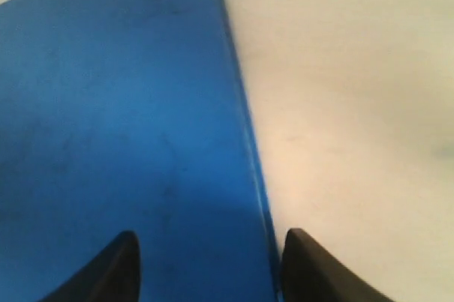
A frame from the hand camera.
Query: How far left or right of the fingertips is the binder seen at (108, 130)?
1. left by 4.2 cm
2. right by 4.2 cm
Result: 1
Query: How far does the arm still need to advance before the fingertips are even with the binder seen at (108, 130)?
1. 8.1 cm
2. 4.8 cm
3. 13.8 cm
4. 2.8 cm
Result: 2
